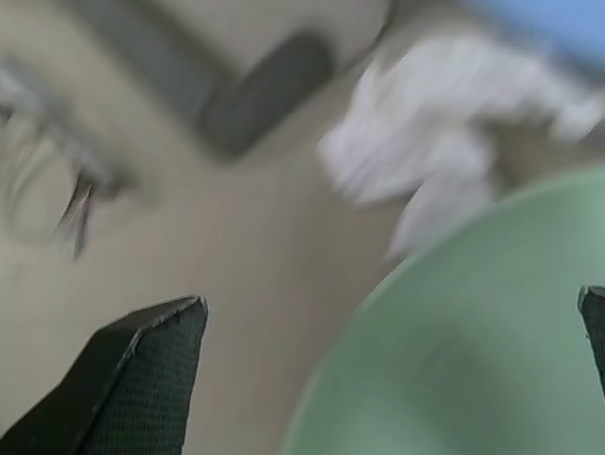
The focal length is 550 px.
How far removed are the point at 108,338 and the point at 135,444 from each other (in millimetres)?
15

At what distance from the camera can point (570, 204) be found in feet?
0.438

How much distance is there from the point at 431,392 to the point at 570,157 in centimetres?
8.2

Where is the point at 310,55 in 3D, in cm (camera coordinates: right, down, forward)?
(0.3, -6.3, 20.7)

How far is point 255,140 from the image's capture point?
19.9cm

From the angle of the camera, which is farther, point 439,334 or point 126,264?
point 126,264

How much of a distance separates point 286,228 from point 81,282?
77 mm

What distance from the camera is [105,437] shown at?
6.2cm

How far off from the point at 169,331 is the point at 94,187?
0.147m

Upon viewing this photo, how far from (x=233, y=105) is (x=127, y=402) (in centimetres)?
15.4

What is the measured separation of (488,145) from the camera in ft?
0.536

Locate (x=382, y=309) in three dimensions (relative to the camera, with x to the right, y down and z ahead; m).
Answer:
(0.020, 0.020, 0.133)

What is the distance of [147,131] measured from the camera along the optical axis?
21.8 cm

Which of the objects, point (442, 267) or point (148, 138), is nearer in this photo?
point (442, 267)

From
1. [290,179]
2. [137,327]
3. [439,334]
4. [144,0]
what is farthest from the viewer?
[144,0]

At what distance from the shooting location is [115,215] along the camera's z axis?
205 millimetres

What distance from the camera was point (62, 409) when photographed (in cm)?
6.3

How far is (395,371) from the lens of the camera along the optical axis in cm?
13.0

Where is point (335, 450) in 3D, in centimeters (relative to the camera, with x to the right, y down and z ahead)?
(0.8, 5.1, 12.3)

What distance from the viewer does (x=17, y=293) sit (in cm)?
20.5

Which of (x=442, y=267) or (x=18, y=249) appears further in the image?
(x=18, y=249)

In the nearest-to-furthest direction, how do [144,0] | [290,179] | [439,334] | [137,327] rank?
[137,327], [439,334], [290,179], [144,0]

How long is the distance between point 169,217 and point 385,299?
3.71 inches
